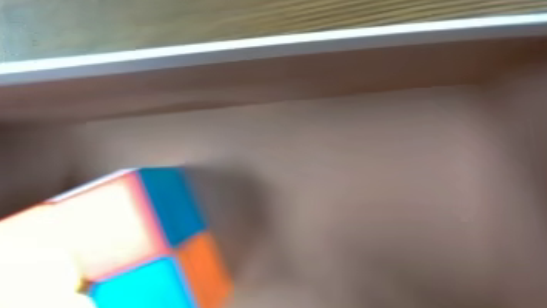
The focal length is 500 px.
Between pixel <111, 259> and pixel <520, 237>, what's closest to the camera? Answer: Pixel <111, 259>
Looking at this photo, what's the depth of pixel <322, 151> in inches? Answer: About 7.2 inches
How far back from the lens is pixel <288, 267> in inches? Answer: About 7.2 inches
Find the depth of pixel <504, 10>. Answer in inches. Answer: About 7.0 inches
